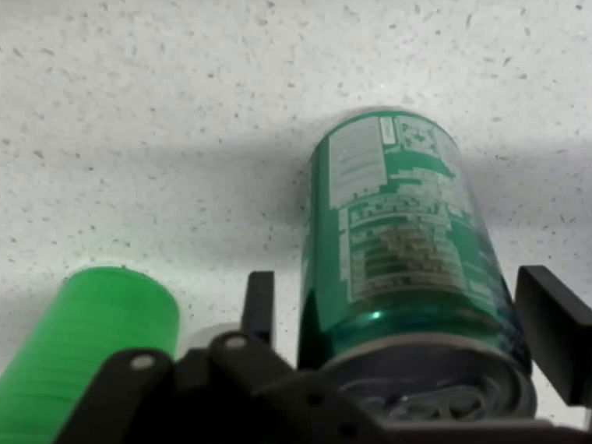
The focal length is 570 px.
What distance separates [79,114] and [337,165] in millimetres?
95

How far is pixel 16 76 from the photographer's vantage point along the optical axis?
0.641ft

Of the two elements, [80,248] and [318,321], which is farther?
[80,248]

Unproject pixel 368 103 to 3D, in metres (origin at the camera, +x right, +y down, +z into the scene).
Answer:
(0.024, -0.040, 0.194)

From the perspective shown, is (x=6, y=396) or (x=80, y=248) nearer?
(x=6, y=396)

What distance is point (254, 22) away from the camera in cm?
17.9

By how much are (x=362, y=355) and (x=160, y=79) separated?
11.9cm

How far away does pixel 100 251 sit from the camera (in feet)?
0.800

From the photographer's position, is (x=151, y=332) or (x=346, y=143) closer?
(x=346, y=143)

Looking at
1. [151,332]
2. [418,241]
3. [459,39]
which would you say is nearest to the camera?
[418,241]

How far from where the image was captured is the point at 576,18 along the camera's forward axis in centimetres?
17.3

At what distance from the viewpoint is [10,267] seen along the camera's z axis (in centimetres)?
25.3

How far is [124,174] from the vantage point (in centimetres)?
21.8

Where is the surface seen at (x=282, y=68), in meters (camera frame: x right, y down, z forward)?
(-0.004, -0.050, 0.188)

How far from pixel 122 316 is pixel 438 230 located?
137mm

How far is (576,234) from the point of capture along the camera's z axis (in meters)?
0.224

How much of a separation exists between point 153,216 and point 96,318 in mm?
46

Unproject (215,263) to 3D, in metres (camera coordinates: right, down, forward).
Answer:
(-0.035, 0.018, 0.245)

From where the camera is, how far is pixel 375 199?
160 mm

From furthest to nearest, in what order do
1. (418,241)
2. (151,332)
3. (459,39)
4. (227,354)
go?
1. (151,332)
2. (459,39)
3. (418,241)
4. (227,354)

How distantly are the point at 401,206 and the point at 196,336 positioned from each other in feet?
0.511

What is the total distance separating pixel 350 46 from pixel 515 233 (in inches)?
3.98

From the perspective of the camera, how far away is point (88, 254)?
24.6cm
